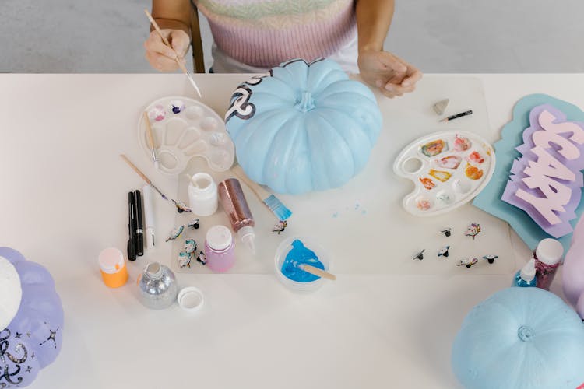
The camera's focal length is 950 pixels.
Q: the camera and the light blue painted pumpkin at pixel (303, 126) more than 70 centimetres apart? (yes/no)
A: Yes
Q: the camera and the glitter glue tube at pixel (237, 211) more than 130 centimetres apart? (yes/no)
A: Yes
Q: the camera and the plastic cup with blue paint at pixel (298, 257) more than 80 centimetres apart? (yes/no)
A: Yes
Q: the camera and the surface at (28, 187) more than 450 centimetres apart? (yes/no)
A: No
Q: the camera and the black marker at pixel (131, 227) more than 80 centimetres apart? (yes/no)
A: Yes
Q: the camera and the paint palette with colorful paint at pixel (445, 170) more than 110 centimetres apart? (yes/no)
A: Yes
